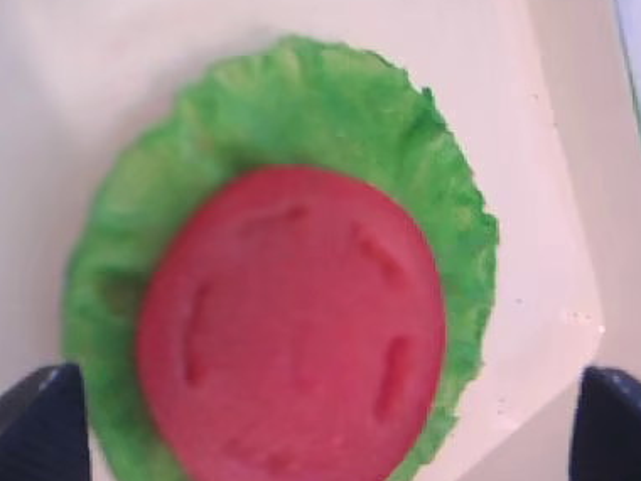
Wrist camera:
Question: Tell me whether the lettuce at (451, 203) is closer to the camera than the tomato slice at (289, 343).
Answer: no

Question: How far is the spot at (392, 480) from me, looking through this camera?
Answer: approx. 22.6 cm

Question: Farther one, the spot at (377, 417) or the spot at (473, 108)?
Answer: the spot at (473, 108)

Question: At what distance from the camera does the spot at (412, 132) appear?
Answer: approx. 22.1 cm

